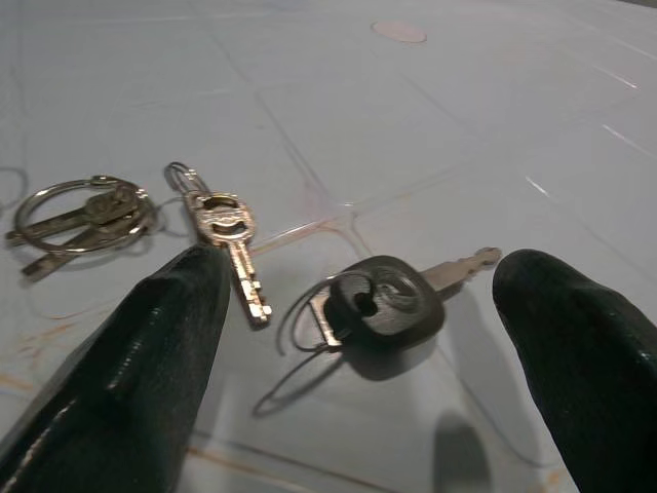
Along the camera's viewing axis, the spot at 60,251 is 5 inches out.
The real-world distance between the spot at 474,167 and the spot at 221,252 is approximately 6 inches.
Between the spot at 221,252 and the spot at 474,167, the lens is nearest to the spot at 221,252.
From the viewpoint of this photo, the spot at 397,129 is 8 inches away.
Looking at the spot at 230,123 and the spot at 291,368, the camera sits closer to the spot at 291,368.
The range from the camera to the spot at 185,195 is 6 inches.
